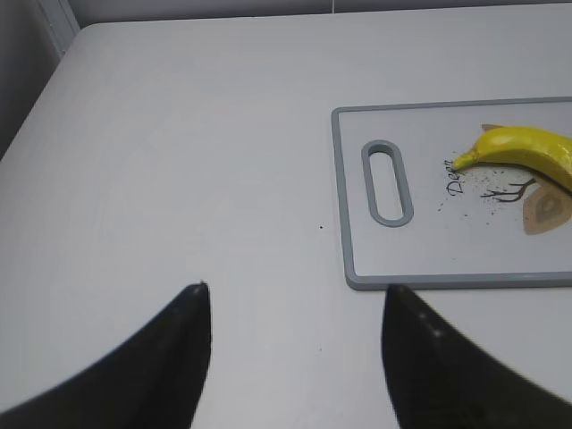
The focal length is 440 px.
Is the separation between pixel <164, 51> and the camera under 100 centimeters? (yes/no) Yes
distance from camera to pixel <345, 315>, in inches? Roughly 14.0 inches
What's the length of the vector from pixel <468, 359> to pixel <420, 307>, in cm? Roughly 2.1 centimeters
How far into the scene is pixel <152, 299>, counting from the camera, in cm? Roughly 37.4 centimeters
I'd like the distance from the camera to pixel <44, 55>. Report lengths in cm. Roughly 65.7 centimeters
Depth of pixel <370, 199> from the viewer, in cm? Roughly 42.1 centimeters
